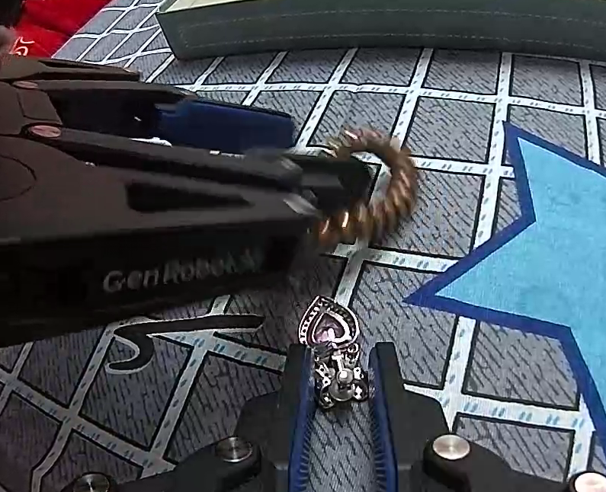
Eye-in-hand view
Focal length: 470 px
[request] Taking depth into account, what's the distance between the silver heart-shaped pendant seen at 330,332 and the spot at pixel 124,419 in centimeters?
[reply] ~7.3 cm
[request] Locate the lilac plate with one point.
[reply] I can't see the lilac plate here.
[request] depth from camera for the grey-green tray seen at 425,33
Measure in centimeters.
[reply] 20.5 cm from the camera.
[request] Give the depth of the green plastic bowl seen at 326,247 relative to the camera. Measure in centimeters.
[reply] I can't answer that: there isn't a green plastic bowl in the photo.
